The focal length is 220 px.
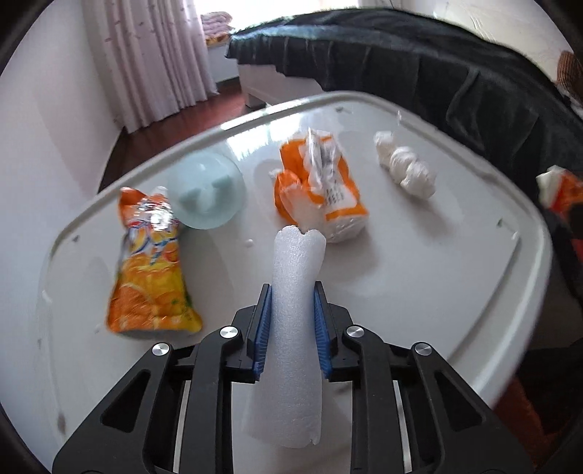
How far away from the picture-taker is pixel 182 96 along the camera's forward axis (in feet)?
4.548

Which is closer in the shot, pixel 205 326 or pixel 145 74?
pixel 205 326

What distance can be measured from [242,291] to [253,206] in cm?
8.4

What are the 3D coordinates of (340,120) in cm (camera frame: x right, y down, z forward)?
(7.2, -17.7, 30.0)

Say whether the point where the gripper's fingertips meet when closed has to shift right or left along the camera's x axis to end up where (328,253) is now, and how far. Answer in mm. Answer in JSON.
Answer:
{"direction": "right", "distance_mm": 28}

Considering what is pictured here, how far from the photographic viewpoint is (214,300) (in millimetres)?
155

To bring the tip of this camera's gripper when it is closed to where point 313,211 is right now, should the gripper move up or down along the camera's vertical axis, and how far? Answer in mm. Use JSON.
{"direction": "up", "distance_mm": 53}

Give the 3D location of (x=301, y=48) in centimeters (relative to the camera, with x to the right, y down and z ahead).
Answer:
(2.4, -55.4, 48.4)

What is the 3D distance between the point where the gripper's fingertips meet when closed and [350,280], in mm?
49

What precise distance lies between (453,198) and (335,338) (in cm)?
21.2

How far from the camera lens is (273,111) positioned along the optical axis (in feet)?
1.052

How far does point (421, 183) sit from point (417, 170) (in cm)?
1.3

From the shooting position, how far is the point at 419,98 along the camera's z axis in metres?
0.297

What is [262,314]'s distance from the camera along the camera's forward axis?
0.308 feet

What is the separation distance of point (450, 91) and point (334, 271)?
35.3cm

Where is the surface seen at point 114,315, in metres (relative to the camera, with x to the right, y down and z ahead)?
(-0.116, 0.051, 0.105)

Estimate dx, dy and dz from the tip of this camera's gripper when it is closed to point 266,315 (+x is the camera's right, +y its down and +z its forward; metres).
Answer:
(-0.012, 0.001, -0.033)

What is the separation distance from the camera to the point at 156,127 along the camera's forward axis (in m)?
1.349

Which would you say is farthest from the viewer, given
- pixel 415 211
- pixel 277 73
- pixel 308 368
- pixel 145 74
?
pixel 145 74

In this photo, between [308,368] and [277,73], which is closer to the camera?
[308,368]

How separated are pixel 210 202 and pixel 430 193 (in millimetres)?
200

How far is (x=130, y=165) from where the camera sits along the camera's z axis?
41.49 inches

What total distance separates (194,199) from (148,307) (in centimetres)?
8.8

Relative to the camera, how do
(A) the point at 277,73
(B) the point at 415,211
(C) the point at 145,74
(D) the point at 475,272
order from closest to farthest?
1. (D) the point at 475,272
2. (B) the point at 415,211
3. (A) the point at 277,73
4. (C) the point at 145,74

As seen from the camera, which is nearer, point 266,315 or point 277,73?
point 266,315

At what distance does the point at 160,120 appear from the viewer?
1425 mm

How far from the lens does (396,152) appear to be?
0.655ft
